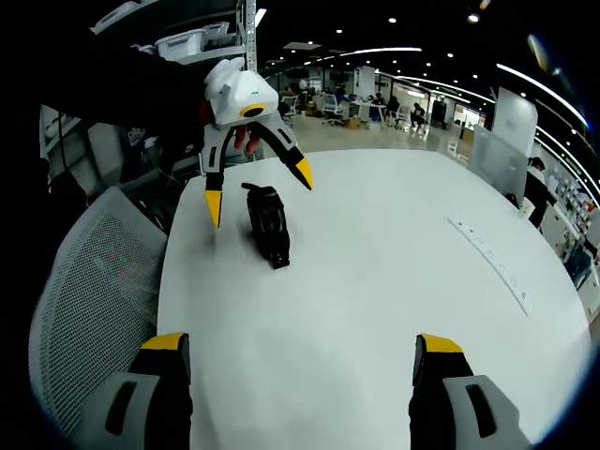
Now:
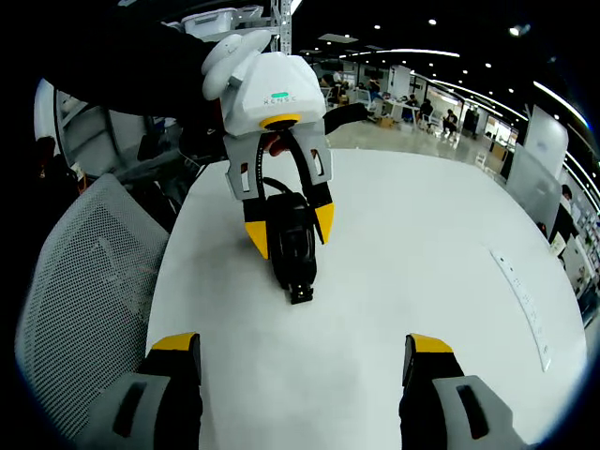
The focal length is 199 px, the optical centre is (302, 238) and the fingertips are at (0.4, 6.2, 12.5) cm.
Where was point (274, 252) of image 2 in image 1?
[256, 229]
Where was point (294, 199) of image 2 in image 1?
[266, 190]
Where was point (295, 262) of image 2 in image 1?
[272, 234]
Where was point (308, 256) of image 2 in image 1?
[282, 229]
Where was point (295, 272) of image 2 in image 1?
[273, 242]
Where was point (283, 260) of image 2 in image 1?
[264, 234]
